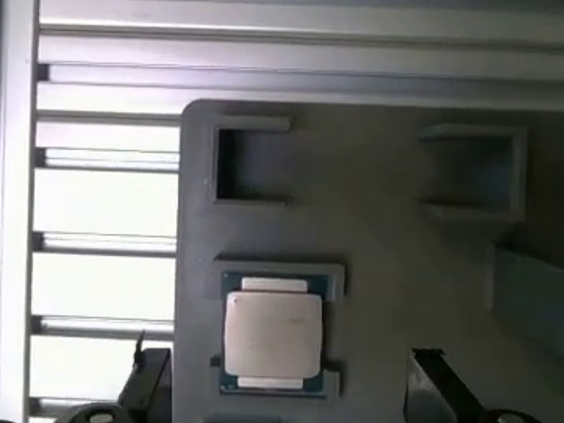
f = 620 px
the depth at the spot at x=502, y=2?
28.5 cm
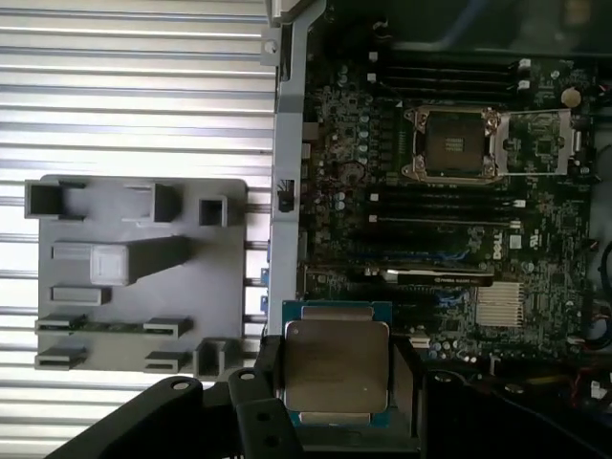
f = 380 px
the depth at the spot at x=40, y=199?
37.1 cm
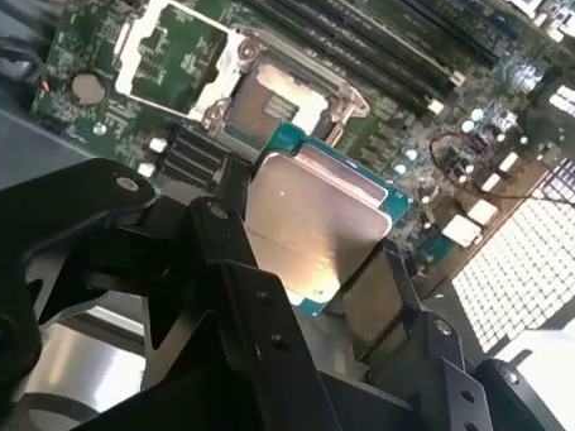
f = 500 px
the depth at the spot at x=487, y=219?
34.1 cm
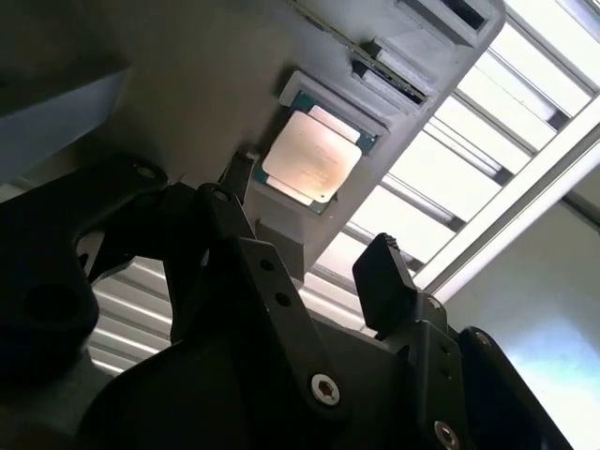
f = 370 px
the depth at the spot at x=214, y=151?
20.4 cm
